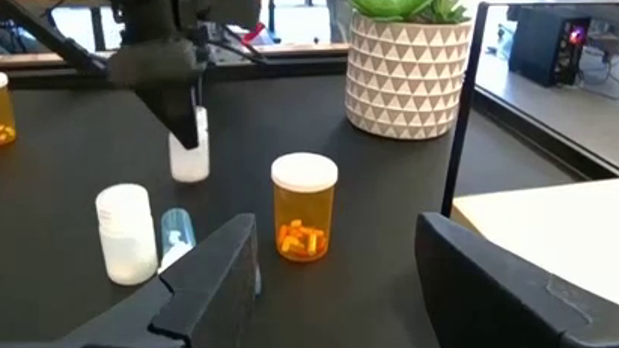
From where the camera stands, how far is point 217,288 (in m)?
0.071

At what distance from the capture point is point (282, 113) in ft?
1.915

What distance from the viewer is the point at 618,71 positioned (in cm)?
320.6

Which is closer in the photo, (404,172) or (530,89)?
(404,172)

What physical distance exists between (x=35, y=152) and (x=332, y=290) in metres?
0.334

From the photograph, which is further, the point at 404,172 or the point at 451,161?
the point at 404,172

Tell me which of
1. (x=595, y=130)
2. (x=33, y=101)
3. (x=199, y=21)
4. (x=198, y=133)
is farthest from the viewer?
(x=595, y=130)

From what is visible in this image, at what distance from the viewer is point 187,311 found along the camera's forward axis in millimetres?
65

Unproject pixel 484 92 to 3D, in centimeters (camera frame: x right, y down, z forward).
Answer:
(22.5, -10.5, 62.9)

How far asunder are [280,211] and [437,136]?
27.3 centimetres

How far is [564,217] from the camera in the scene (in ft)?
1.079

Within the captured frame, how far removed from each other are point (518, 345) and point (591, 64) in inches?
147.59

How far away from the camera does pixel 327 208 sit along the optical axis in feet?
1.102

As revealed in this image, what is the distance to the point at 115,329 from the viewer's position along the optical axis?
6.0 centimetres

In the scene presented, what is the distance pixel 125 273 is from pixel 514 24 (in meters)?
3.715

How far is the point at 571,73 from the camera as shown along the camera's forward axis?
316.3 cm

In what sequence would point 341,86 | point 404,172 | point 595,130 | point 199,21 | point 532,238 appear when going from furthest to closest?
point 595,130
point 341,86
point 404,172
point 199,21
point 532,238

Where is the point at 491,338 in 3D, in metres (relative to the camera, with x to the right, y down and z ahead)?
(0.028, 0.025, 0.076)

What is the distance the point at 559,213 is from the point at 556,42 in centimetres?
321.5

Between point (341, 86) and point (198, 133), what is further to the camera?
point (341, 86)

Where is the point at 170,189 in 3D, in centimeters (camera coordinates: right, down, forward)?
(-12.1, 1.3, 42.4)

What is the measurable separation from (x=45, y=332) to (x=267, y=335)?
0.421 feet

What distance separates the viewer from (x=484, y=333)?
7.8 centimetres
